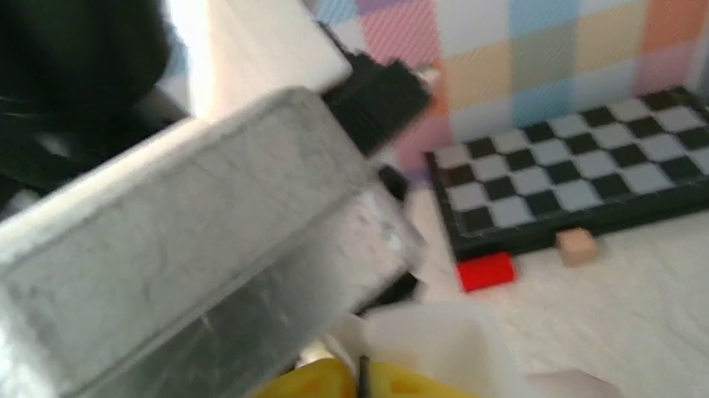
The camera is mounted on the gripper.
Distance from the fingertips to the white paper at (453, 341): 27 millimetres.
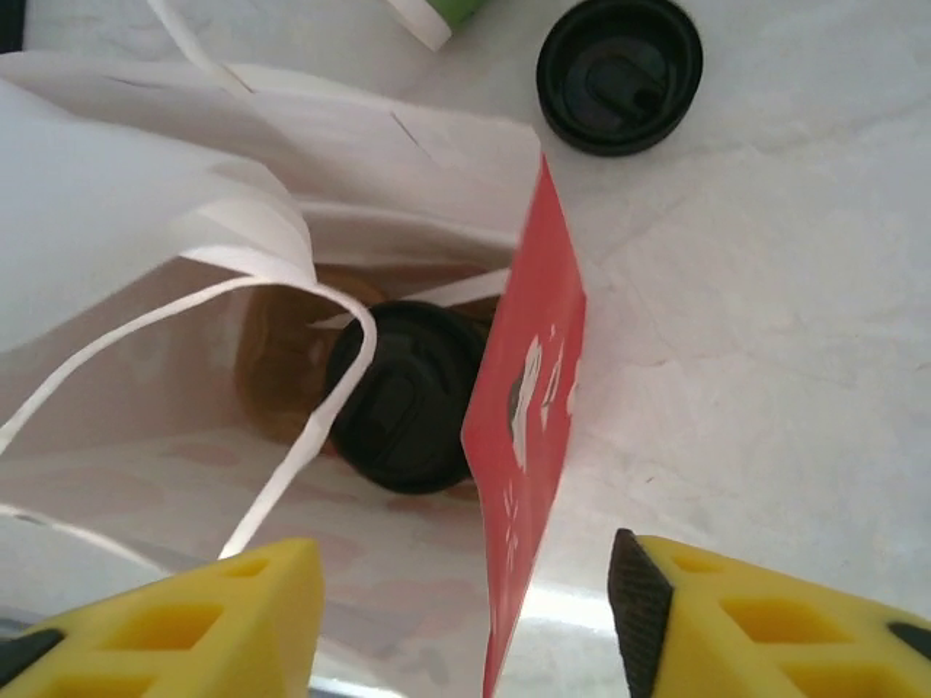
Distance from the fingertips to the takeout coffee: 159 millimetres.
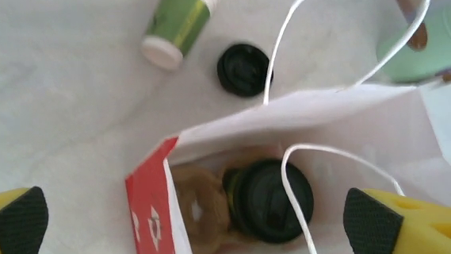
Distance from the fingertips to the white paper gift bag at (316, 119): 257 millimetres.
